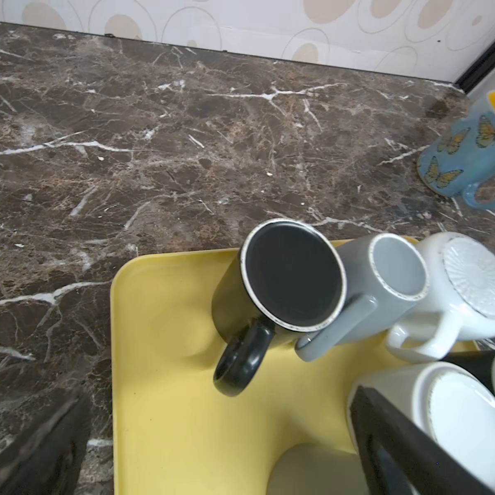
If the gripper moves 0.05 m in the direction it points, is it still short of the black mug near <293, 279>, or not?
yep
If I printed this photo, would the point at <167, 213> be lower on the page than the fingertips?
nope
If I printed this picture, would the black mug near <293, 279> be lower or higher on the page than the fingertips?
higher
